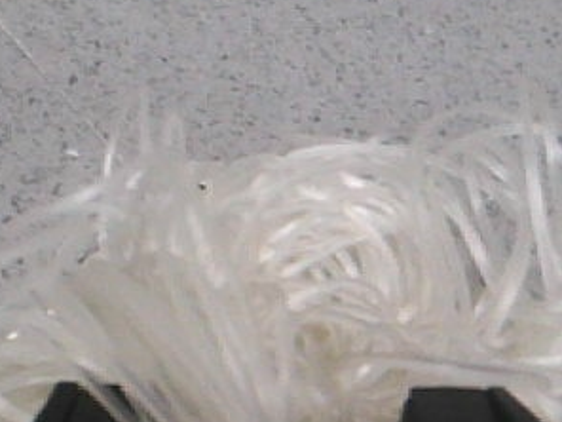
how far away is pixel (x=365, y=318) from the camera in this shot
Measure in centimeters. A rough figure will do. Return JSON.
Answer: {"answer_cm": 14}
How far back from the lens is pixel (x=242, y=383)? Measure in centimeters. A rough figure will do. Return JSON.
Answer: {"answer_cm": 12}
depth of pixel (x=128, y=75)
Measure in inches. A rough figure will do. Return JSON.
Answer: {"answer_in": 12}
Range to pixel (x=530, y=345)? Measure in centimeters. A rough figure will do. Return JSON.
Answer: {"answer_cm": 17}
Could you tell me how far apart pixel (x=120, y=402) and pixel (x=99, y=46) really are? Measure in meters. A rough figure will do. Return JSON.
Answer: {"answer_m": 0.22}
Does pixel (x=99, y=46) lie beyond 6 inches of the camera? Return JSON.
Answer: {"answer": true}
